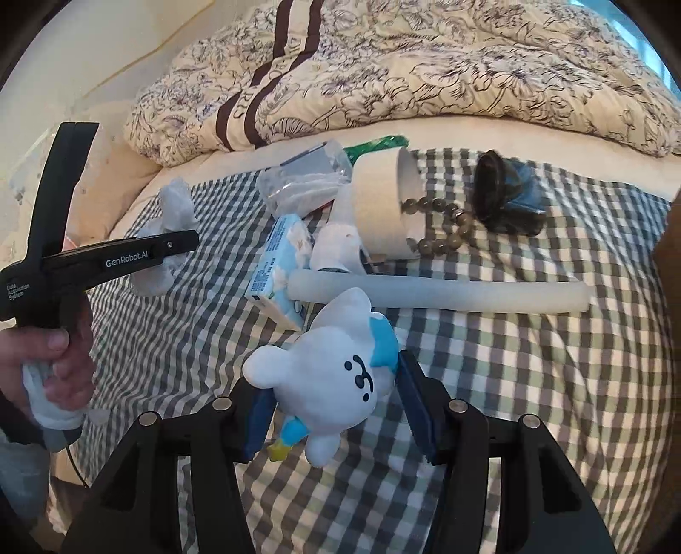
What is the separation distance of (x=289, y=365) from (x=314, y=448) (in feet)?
0.15

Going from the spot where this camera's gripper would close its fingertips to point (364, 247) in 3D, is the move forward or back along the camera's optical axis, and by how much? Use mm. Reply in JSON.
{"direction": "forward", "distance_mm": 40}

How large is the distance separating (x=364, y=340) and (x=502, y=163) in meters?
0.16

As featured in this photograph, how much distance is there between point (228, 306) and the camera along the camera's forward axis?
223 mm

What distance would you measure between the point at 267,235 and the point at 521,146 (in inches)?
12.44

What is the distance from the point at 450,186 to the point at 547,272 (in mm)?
122

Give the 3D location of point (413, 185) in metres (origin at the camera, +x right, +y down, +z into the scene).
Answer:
(0.060, -0.083, 0.199)

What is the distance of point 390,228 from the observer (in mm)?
150

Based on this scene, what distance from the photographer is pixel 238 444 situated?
62 mm

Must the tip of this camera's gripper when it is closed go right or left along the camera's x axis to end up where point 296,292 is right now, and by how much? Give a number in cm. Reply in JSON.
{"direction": "left", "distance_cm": 2.9}

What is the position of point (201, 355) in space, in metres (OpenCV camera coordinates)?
(-0.120, 0.060, 0.201)

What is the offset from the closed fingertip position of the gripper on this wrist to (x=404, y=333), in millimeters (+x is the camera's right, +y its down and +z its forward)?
(40, -7, 35)

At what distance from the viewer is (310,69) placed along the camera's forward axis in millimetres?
407

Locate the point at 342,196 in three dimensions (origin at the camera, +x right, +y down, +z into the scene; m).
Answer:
(0.002, -0.077, 0.218)

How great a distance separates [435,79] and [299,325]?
0.35m

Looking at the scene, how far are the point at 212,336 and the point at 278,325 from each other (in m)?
0.07

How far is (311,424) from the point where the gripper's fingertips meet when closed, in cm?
4.4

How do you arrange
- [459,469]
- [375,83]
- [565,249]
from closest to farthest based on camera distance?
[459,469] < [565,249] < [375,83]

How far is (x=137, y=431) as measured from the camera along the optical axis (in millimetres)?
53

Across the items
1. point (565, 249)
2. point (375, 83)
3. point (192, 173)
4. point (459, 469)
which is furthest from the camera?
point (192, 173)

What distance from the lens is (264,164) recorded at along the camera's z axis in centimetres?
37.9

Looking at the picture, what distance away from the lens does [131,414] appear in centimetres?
18.1

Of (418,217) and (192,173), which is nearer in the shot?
(418,217)

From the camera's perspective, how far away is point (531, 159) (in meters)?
0.21

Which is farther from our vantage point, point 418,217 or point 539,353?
point 418,217

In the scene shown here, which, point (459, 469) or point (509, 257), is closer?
point (459, 469)

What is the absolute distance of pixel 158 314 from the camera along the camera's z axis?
259 mm
